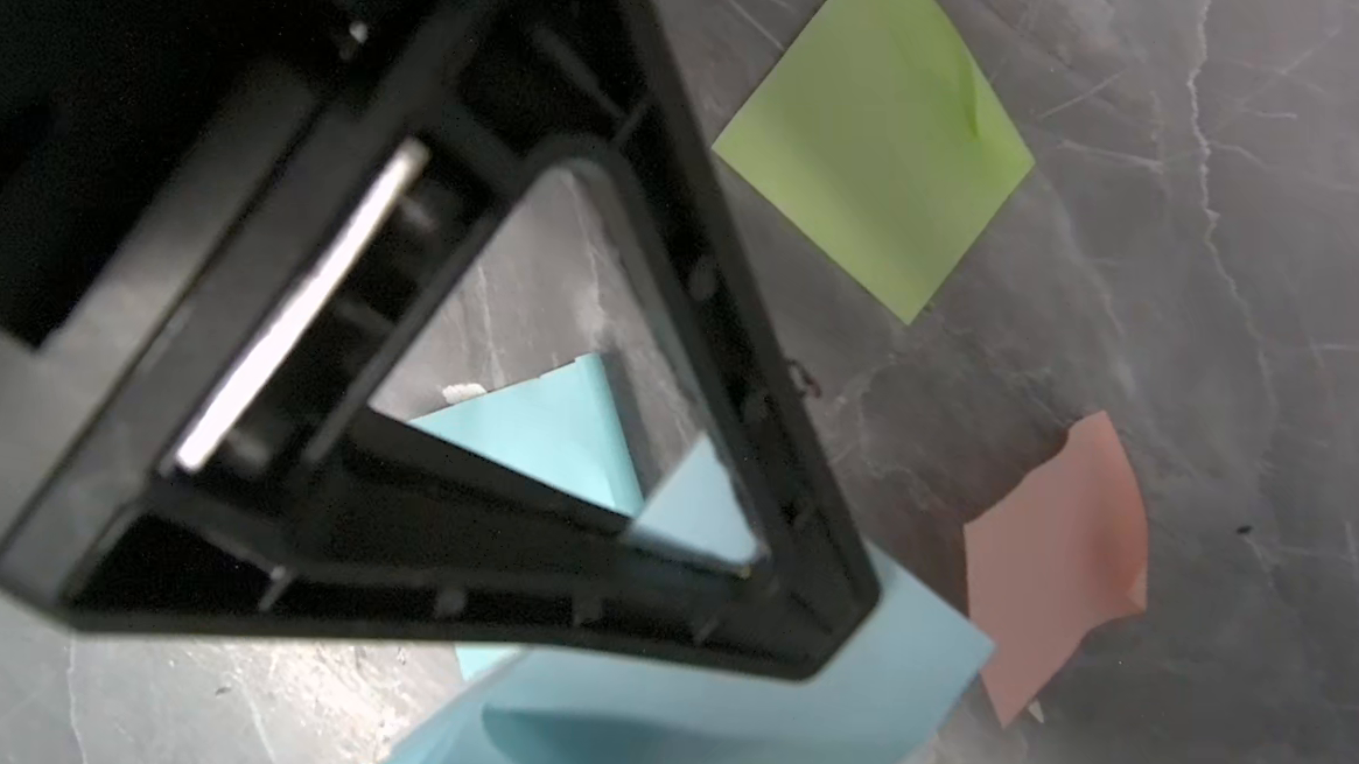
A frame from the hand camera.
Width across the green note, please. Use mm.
75
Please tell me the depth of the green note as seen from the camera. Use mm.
227
